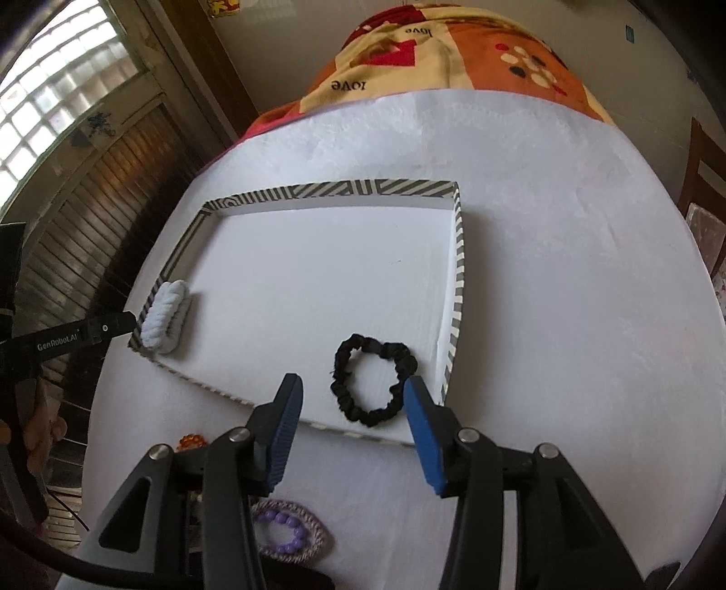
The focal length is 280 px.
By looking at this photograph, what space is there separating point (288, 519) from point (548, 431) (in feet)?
0.648

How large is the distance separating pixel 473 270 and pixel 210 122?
2.390 ft

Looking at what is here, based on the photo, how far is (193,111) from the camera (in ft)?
1.561

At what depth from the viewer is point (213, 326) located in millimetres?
265

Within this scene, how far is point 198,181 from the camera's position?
42.3 cm

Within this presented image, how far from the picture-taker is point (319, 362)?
0.714 feet

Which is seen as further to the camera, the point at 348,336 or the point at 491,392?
the point at 348,336

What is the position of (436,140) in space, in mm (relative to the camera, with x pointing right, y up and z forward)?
(99, 196, 269)

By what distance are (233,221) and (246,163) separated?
10.2 centimetres

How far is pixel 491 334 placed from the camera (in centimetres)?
19.3

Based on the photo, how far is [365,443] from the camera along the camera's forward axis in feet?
0.590

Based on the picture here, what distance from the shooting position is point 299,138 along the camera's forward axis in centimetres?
33.5

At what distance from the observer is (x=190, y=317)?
0.924ft

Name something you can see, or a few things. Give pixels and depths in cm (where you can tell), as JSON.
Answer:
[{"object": "woven band", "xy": [289, 533]}, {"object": "fluffy pale-blue scrunchie", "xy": [164, 318], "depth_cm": 24.3}, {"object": "black scrunchie", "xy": [373, 379], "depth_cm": 20.0}, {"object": "patterned blanket", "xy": [436, 51]}]

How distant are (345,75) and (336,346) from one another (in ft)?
1.329

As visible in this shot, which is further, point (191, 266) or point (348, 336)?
point (191, 266)

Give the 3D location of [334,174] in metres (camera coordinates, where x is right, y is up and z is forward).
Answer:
(-0.020, 0.162, 0.306)

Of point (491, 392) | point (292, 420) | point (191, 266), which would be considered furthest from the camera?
point (191, 266)
